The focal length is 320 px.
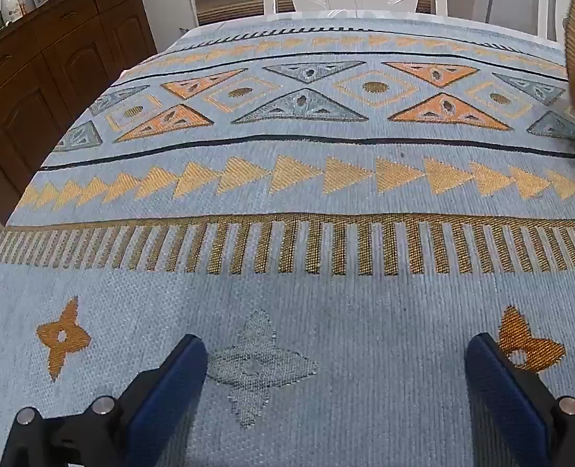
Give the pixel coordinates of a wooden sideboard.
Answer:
(47, 61)

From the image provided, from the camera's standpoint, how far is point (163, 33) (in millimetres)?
1511

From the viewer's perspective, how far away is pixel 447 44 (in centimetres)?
25.6

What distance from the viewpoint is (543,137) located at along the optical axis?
0.550ft

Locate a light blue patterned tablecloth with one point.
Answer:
[283,176]

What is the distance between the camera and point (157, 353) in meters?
0.12

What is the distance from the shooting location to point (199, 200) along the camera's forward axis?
6.44 inches

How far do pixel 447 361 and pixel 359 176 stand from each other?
0.10 m

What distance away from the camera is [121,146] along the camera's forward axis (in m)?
0.21

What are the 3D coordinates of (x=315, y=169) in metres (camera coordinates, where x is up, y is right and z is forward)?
(0.033, 0.014, 0.166)

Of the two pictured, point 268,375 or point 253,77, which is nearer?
point 268,375

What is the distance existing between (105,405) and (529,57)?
0.44 m

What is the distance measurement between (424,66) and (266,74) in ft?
0.43

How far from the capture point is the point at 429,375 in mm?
97

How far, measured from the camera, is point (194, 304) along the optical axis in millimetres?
128

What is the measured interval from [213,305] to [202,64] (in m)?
0.26

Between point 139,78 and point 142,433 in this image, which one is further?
point 139,78

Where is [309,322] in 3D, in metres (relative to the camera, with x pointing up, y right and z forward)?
(-0.033, 0.008, 0.117)

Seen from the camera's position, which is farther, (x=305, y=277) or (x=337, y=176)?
(x=337, y=176)
